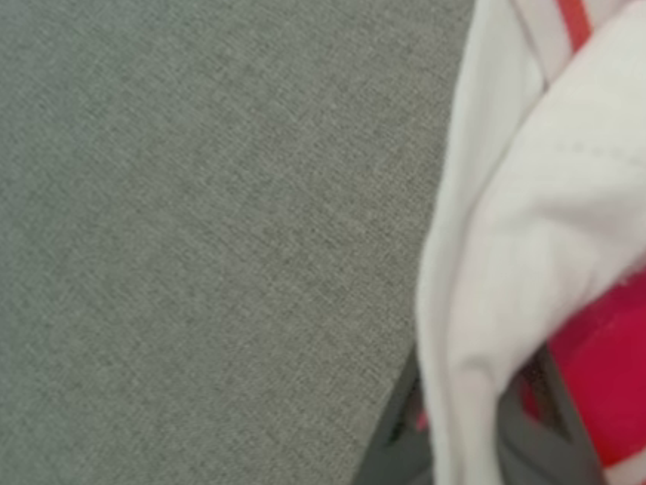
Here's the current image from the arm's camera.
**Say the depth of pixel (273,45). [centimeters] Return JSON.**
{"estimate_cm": 22.7}

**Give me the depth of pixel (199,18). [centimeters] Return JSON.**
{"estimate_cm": 24.4}

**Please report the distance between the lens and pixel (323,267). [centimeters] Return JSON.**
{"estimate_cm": 18.9}

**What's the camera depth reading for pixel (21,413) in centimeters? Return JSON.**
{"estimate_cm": 21.7}

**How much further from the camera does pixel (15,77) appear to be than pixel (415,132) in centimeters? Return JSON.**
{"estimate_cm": 7.8}

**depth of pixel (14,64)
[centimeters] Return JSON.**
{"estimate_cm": 27.4}

